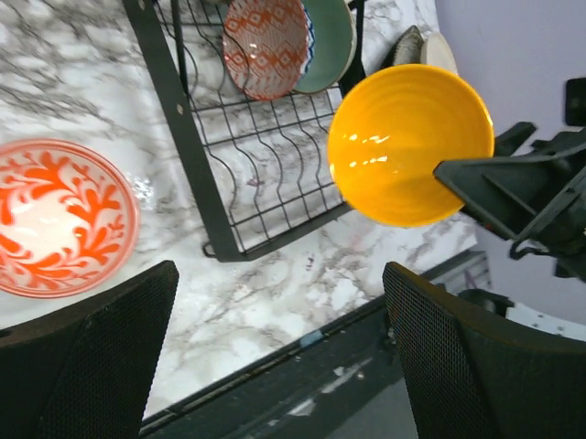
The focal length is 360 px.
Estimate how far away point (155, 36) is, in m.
0.311
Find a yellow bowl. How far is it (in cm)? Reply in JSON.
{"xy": [414, 116], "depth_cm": 30.2}
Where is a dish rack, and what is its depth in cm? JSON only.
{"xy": [253, 155], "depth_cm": 44.3}
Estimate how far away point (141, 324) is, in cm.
11.3
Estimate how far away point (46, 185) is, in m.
0.285
